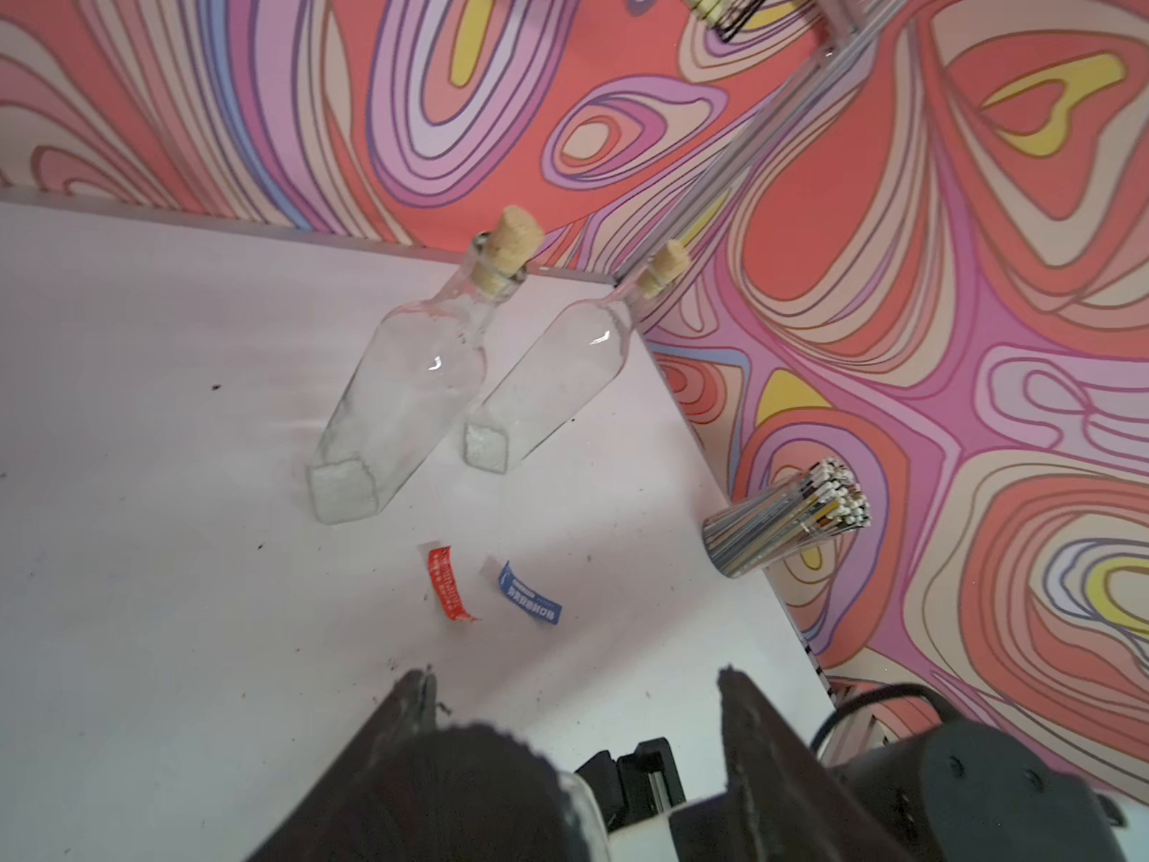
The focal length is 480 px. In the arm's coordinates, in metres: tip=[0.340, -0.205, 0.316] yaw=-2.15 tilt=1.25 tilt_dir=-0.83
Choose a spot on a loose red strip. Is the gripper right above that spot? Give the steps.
Loose red strip: at (451, 593)
Going straight down, the gripper lands at: (253, 802)
Error right in the image ≈ 0.099 m
Error up in the image ≈ 0.138 m
Image right, in the arm's axes = (cos(yaw), sin(yaw)) = (cos(-2.15), sin(-2.15)) = (-0.547, -0.837)
Image up, in the arm's axes = (-sin(yaw), cos(yaw)) = (0.837, -0.547)
Move = error right · image right + error up · image up = 0.099 · (-0.547, -0.837) + 0.138 · (0.837, -0.547) = (0.061, -0.158) m
Target = tip + move = (0.340, -0.205) + (0.061, -0.158) = (0.401, -0.363) m
Distance to move = √(0.061² + (-0.158)²) = 0.169 m
Lined up (within 0.02 m)? 0.169 ≥ 0.02, so no
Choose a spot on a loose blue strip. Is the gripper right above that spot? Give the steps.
Loose blue strip: at (530, 597)
Going straight down, the gripper lands at: (253, 802)
Error right in the image ≈ 0.176 m
Error up in the image ≈ 0.152 m
Image right, in the arm's axes = (cos(yaw), sin(yaw)) = (cos(-2.15), sin(-2.15)) = (-0.547, -0.837)
Image up, in the arm's axes = (-sin(yaw), cos(yaw)) = (0.837, -0.547)
Move = error right · image right + error up · image up = 0.176 · (-0.547, -0.837) + 0.152 · (0.837, -0.547) = (0.031, -0.230) m
Target = tip + move = (0.340, -0.205) + (0.031, -0.230) = (0.371, -0.435) m
Distance to move = √(0.031² + (-0.230)²) = 0.232 m
Lined up (within 0.02 m)? 0.232 ≥ 0.02, so no
